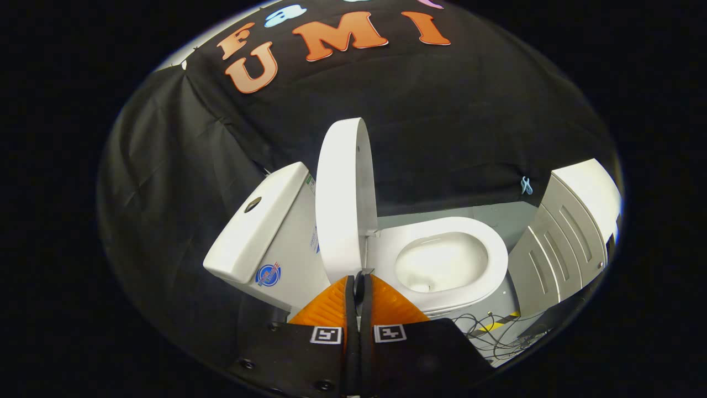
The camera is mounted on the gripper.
<question>Relative to the camera, is the spot at (465, 275) farther off than the spot at (507, 205)?</question>
<answer>Nope.</answer>
<question>Is the spot at (380, 175) nearer than 50 centimetres to the camera or not?</question>
<answer>Nope.</answer>
<question>How far back from the lens is the spot at (501, 136)? Roughly is fine. Say it as you would aloud.</question>
<answer>Seventy-three centimetres.</answer>
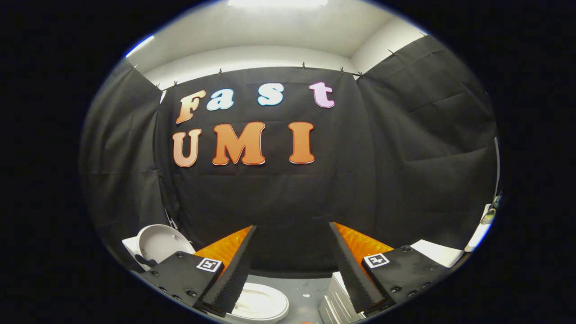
<question>Is the spot at (182, 137) nearer than 40 centimetres to the camera or not?</question>
<answer>Nope.</answer>
<question>How far back from the lens is the spot at (345, 210)? Roughly is fine. Say it as you would aloud.</question>
<answer>One hundred two centimetres.</answer>
